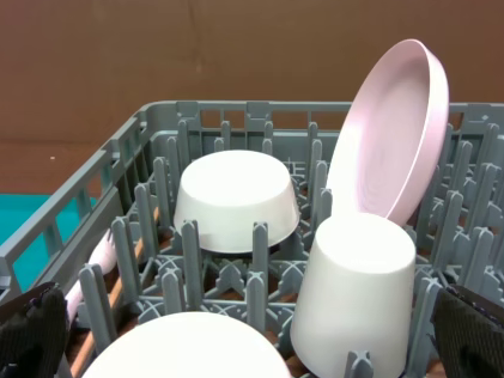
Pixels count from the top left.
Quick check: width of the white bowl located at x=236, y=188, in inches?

Just about 4.0 in.

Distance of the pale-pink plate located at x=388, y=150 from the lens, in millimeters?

The pale-pink plate located at x=388, y=150 sits about 344 mm away.

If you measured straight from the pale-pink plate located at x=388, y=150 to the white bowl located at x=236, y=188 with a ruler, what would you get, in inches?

About 5.5 in.

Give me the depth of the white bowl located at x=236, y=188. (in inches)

The camera is 12.8 in from the white bowl located at x=236, y=188.

